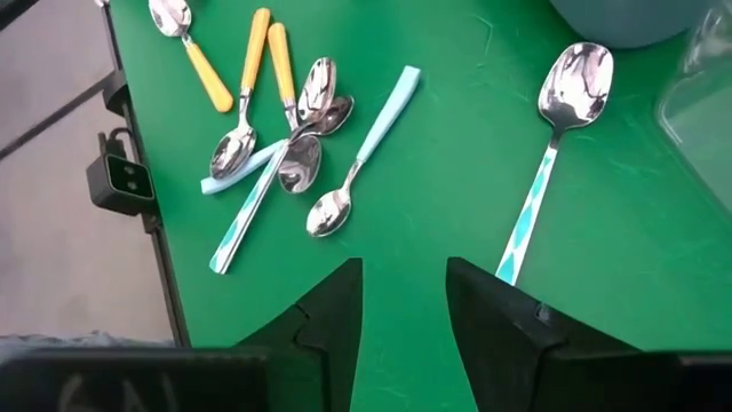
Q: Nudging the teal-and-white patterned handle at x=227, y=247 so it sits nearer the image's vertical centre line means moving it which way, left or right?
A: Right.
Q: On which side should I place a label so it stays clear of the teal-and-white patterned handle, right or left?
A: Right.
